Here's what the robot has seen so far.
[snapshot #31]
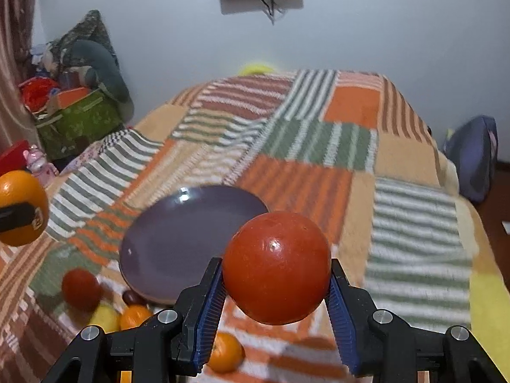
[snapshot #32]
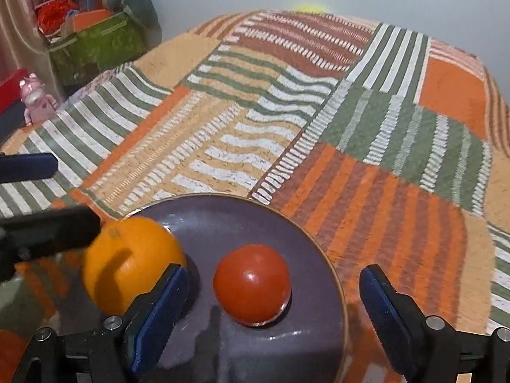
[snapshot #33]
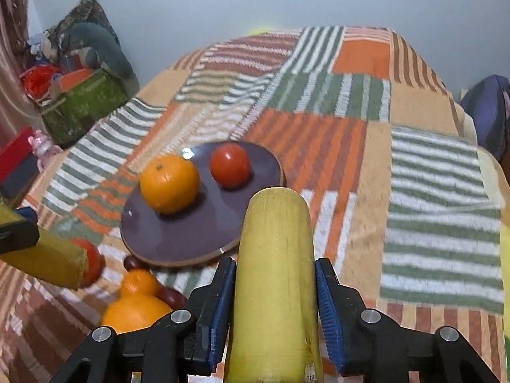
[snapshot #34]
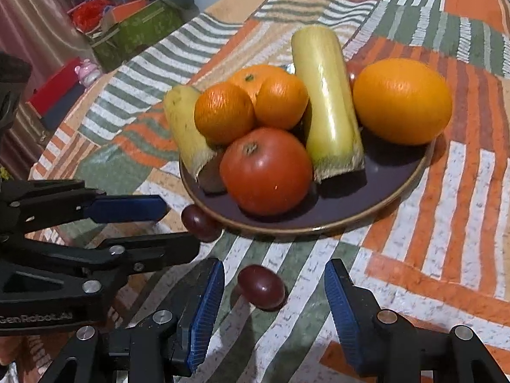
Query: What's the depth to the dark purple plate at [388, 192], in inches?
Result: 5.4
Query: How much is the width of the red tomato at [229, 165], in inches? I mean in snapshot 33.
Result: 1.8
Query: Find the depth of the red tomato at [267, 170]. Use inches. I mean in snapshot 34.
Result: 5.2
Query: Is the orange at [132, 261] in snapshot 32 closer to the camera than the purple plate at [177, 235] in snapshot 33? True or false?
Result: True.
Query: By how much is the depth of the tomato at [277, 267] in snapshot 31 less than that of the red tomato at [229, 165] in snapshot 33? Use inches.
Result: 7.5
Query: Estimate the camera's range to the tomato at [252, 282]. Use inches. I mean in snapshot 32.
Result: 5.4
